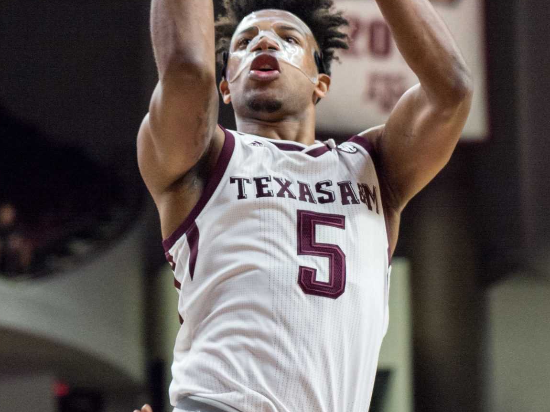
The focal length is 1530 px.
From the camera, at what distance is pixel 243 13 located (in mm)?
3886

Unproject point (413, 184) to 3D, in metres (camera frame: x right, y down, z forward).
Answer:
(0.33, -0.05, 3.64)

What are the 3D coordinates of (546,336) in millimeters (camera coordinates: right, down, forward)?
(3403, 1635, 19177)

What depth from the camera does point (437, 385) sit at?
62.2 feet

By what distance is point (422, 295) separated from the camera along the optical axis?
60.8 ft

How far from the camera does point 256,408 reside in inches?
130

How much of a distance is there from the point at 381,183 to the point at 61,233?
45.6 feet

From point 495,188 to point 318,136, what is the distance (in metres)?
3.07

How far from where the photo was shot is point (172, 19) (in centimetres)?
325

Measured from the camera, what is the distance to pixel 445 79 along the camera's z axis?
343cm

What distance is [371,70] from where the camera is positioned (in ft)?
54.5

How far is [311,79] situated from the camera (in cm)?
367

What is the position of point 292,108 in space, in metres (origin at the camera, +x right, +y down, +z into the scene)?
(0.04, -0.23, 3.60)

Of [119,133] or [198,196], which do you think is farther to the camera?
[119,133]

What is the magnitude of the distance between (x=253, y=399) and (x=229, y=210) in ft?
1.38

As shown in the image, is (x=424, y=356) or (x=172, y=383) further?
(x=424, y=356)

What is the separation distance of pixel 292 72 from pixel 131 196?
15.1 m

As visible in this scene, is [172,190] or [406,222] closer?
[172,190]

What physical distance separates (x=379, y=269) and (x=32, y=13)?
57.4 ft

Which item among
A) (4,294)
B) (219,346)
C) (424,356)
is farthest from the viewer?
(424,356)

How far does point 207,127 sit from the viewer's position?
331cm

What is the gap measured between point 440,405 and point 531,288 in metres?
1.85

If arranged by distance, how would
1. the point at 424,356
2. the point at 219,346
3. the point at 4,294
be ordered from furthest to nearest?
the point at 424,356 → the point at 4,294 → the point at 219,346
